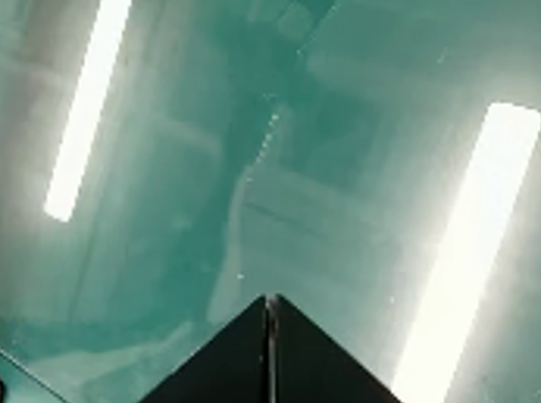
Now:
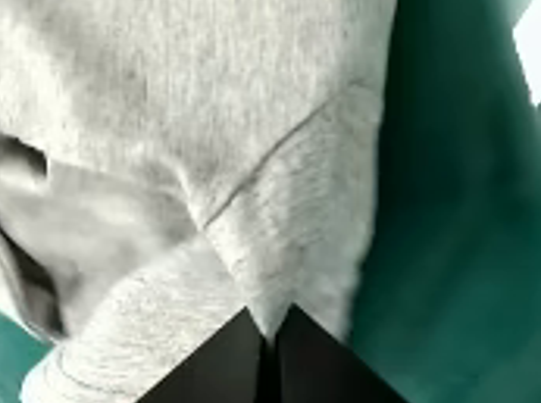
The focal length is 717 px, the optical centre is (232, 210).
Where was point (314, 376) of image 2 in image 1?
on the gripper
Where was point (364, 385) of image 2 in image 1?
on the gripper
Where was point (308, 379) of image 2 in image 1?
on the gripper
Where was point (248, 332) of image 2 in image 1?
on the gripper
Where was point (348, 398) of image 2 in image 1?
on the gripper
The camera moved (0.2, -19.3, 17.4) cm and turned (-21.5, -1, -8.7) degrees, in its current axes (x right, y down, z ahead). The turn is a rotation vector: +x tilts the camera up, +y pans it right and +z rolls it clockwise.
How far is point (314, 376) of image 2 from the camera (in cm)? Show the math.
Same point in image 1: it moves with the camera, so can't triangulate
Estimated depth ≈ 12.1 cm
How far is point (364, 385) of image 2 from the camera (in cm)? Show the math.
Same point in image 1: it moves with the camera, so can't triangulate
Estimated depth ≈ 11.8 cm
